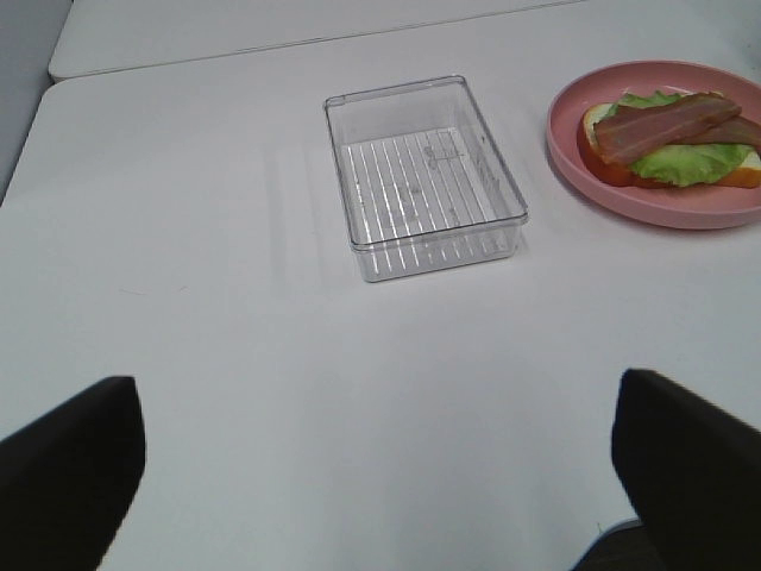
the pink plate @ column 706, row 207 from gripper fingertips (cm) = 44.7
